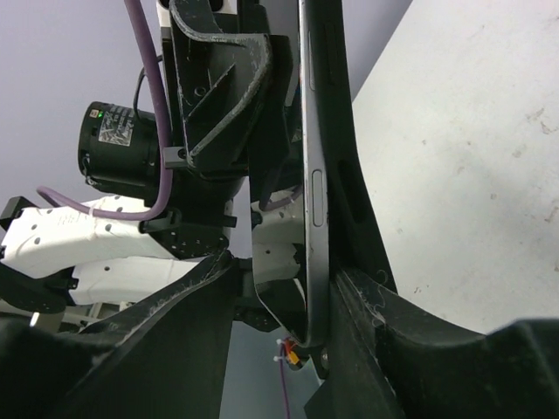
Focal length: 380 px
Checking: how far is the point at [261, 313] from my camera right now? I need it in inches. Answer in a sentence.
From where the picture was taken, the point at [261, 313] is about 19.4 in away.
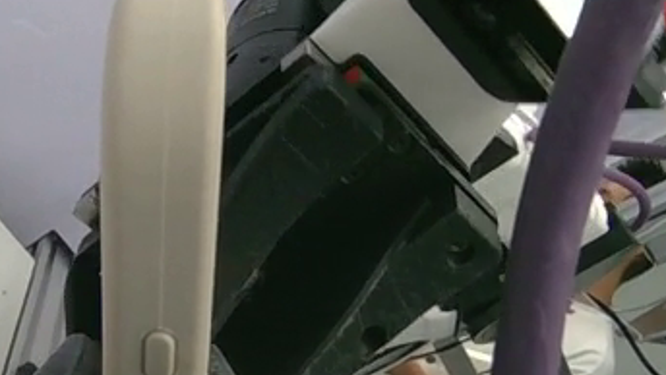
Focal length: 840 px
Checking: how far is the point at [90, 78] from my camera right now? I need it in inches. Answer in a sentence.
From where the picture was taken, the point at [90, 78] is about 30.4 in away.
